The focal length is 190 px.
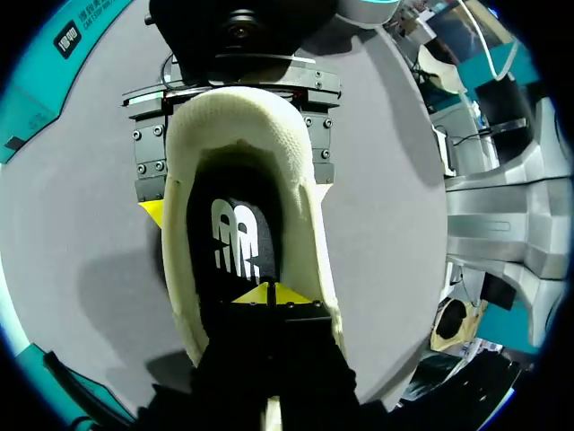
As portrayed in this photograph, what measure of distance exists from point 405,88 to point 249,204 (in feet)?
1.16

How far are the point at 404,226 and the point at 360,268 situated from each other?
0.297ft

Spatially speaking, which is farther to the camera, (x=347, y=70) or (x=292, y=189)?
(x=347, y=70)

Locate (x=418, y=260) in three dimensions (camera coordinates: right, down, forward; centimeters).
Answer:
(20.5, 6.8, 22.2)

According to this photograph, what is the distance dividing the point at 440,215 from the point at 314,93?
30.8cm

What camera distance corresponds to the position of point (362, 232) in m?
0.19

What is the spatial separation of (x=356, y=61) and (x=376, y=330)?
393mm

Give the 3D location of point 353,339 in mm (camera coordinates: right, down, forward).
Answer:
(93, 159, 191)

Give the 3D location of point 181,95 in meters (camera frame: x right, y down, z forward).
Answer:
(-0.058, -0.070, 0.084)

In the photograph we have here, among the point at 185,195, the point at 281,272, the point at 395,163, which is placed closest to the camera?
the point at 185,195

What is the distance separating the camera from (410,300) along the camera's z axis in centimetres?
22.0

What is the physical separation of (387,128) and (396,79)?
0.14 metres

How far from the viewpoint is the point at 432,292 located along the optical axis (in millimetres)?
241

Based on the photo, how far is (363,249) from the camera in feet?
0.63

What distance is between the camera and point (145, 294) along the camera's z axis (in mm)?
131

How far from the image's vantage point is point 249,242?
0.12m

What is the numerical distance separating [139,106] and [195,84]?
35 millimetres

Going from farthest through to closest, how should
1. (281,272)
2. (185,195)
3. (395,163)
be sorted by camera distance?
(395,163) → (281,272) → (185,195)

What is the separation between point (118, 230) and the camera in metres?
0.13

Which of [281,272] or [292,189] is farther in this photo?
[281,272]

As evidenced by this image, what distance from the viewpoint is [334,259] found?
18.1 cm

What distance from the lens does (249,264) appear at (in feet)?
0.40

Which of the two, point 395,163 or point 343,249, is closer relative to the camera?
point 343,249
